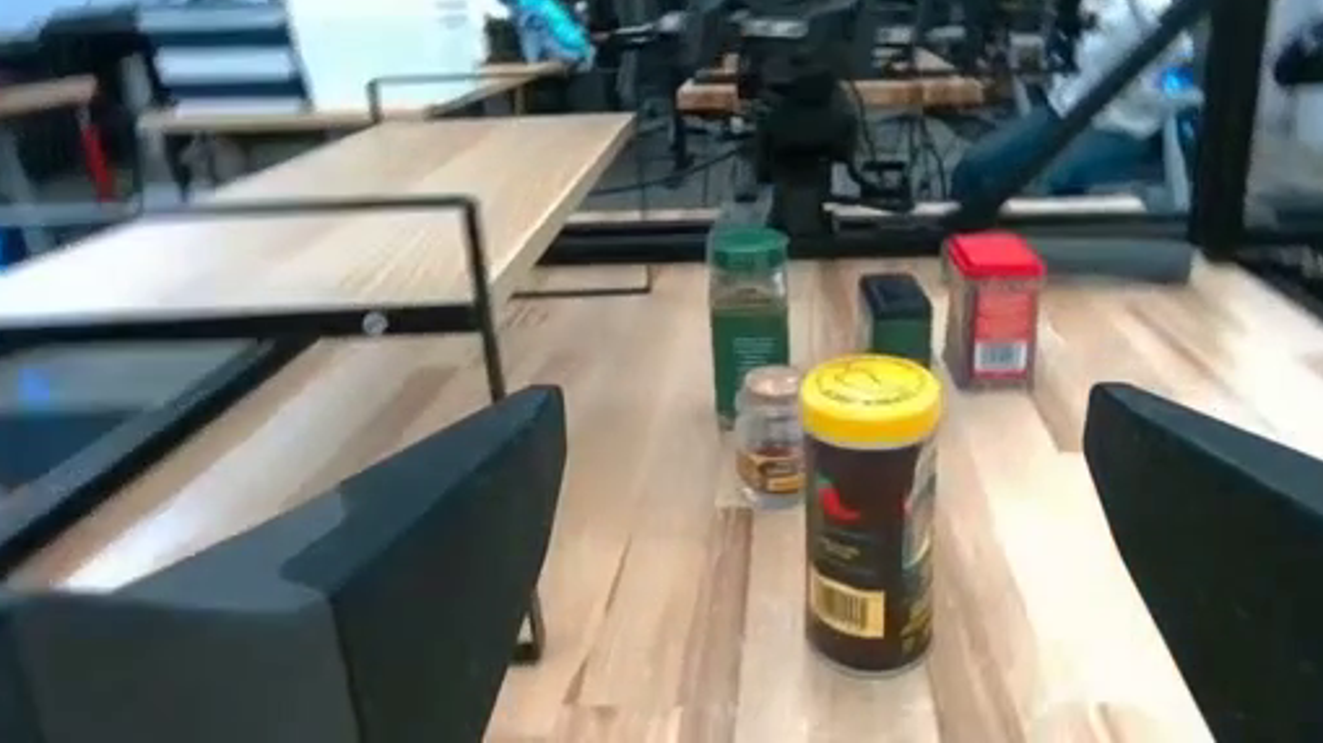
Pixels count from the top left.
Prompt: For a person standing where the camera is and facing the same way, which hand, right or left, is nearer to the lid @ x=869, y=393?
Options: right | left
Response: right

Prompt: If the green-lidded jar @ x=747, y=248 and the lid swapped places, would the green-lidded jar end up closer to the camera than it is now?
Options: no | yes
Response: yes

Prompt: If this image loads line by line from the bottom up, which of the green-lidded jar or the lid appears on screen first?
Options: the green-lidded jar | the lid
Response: the lid

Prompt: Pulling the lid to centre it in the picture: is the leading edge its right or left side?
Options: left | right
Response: left

